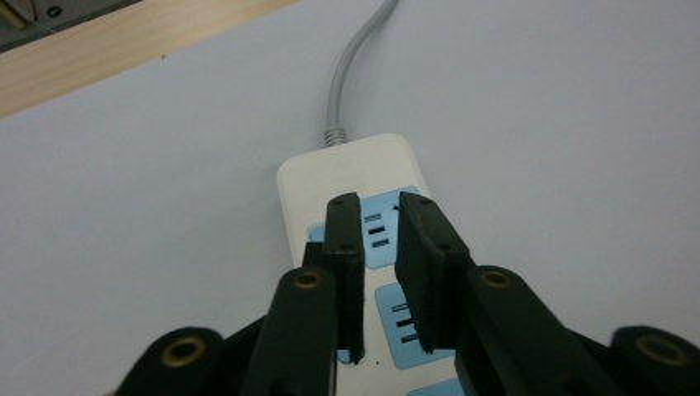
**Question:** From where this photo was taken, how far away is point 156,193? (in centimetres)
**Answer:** 21.2 cm.

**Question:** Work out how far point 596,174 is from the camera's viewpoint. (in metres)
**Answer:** 0.205 m.

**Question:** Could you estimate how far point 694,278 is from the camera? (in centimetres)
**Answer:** 18.0 cm.

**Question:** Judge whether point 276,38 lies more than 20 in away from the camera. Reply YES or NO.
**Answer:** NO.

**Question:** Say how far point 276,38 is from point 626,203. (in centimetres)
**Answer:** 24.7 cm.

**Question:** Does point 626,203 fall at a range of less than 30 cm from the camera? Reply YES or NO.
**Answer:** YES.

